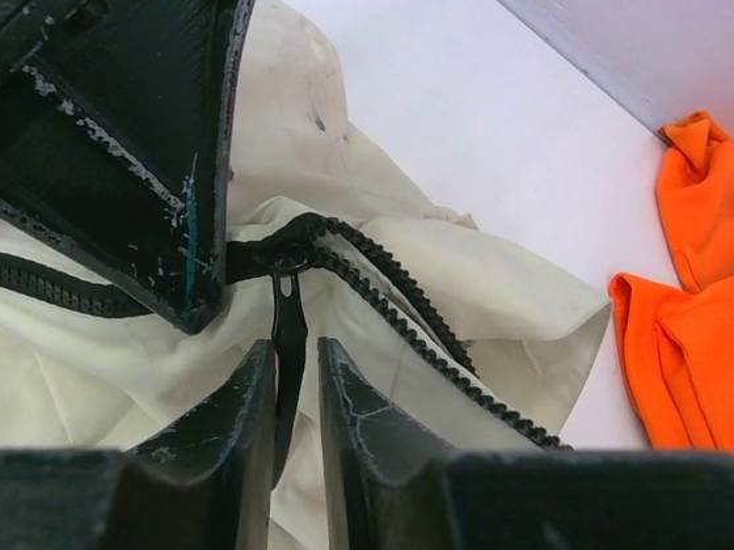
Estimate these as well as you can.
(1) Is it the slider seen at (274, 254) or the surface at (675, 359) that's farther from the camera?
Solution: the surface at (675, 359)
(2) Work out how far the slider seen at (274, 254) is from the surface at (22, 392). (in mm) Roughly is fine. Spell it out.
Solution: one hundred seventy-two millimetres
(3) In this picture, how far from the camera is the surface at (0, 352)? (in mm) Roughly is fine. Spell it out.
Solution: two hundred thirty-eight millimetres
(4) Check whether the distance from the camera to the surface at (480, 220) exceeds 940 millimetres. Answer yes or no.
Solution: no
(5) Which object has the greater depth, the surface at (700, 88) or the surface at (22, 392)?
Solution: the surface at (700, 88)
(6) camera to the surface at (395, 12) distance pls
(in mm) Roughly is fine. Spell it out.
Solution: five hundred nine millimetres
(7) Estimate how far from the lens the surface at (587, 256) is. (in mm) Roughly is fine. Spell it out.
Solution: four hundred sixty-nine millimetres
(8) Say how far the surface at (480, 220) is from the surface at (675, 359). (in mm) Roughly is fine. Spell it out.
Solution: one hundred sixty-seven millimetres
